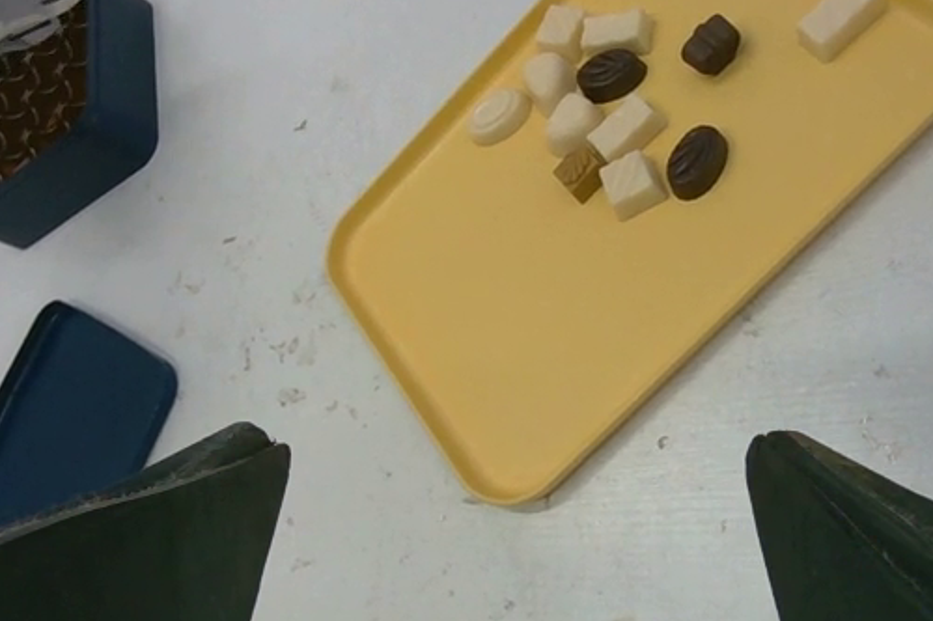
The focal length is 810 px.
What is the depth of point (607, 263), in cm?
40.3
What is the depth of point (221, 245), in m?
0.559
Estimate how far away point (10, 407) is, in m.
0.630
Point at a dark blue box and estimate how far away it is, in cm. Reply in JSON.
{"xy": [53, 109], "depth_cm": 64.2}
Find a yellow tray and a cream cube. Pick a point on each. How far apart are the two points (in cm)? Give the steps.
Yellow tray: at (536, 308), depth ≈ 41.5 cm
Cream cube: at (635, 122), depth ≈ 40.1 cm
Gap in the image plane ≈ 10.4 cm
Depth gap = 41.5 - 40.1 = 1.4 cm
Straight-line distance = √(gap in the image plane² + depth gap²) = √(10.4² + 1.4²) = 10.5 cm
